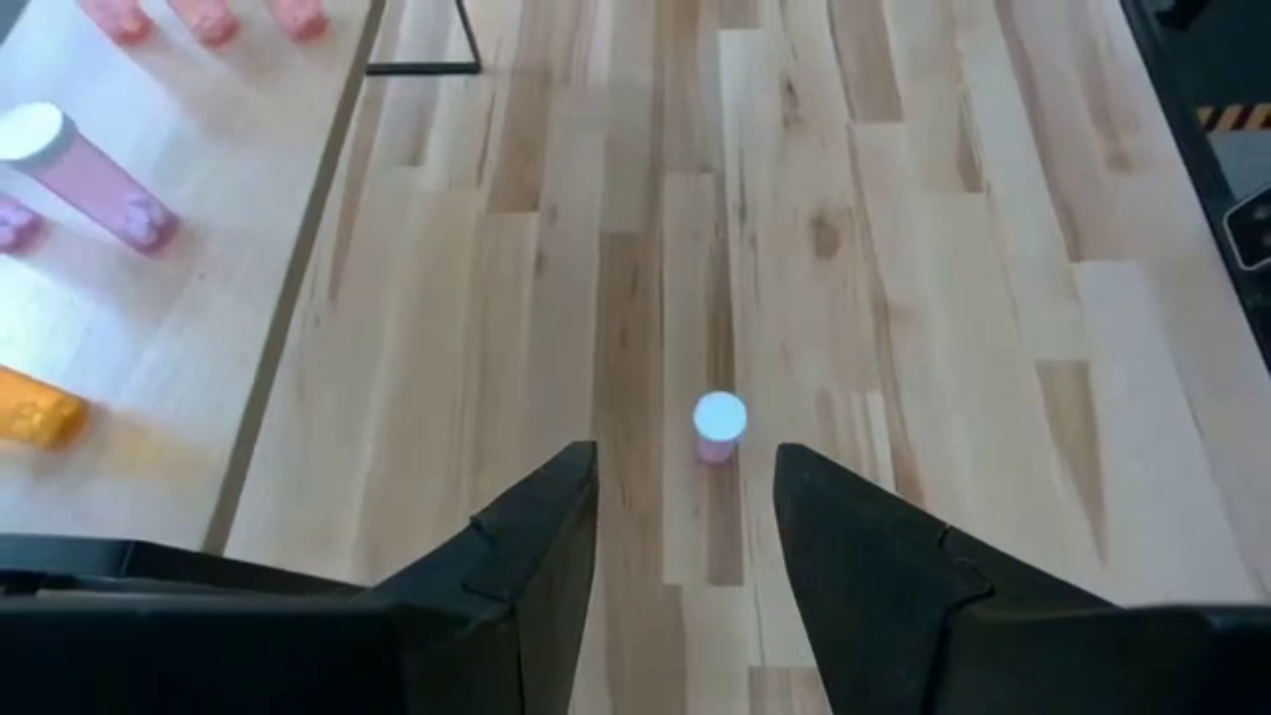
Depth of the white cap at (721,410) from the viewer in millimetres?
Depth: 328 mm.
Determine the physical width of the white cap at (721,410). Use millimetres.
Around 26 mm, I'd say.
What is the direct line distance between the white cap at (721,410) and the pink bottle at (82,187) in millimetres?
358 mm or so.
